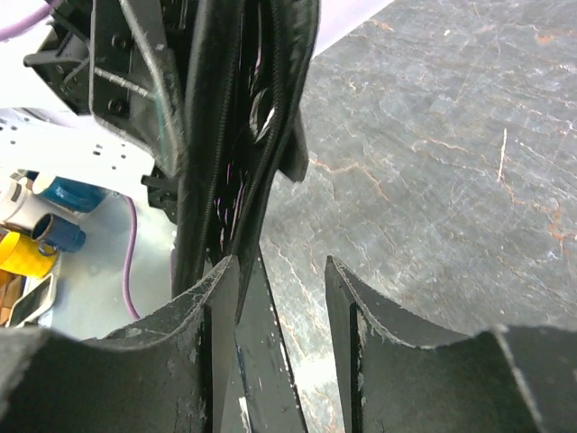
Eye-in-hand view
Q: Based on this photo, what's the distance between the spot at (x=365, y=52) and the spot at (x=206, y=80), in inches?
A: The distance is about 20.6 in.
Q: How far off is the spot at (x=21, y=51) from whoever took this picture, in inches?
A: Its depth is about 10.9 in.
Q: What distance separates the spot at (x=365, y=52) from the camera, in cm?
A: The depth is 57.4 cm.
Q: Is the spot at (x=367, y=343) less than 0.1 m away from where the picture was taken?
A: Yes.
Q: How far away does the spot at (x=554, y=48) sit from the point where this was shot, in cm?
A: I'd estimate 40.8 cm.
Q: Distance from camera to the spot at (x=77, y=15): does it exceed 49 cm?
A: No.
